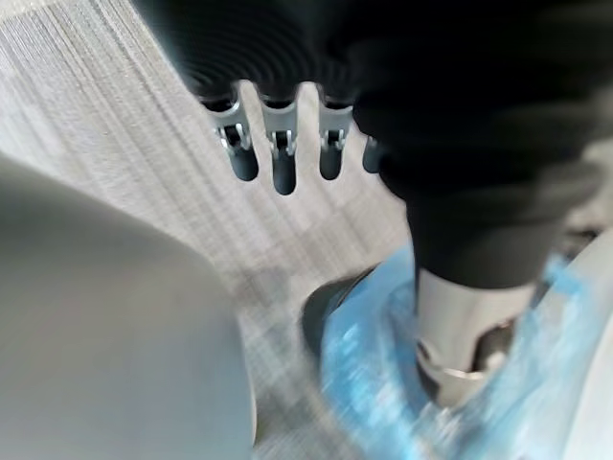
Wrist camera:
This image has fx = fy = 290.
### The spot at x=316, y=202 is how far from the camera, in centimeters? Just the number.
62.7

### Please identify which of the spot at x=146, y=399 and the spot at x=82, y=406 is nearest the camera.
spot at x=82, y=406

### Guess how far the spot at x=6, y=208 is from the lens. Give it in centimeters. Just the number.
12.7

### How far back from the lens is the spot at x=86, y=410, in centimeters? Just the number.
11.1

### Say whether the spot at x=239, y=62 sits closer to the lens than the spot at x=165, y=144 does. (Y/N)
Y

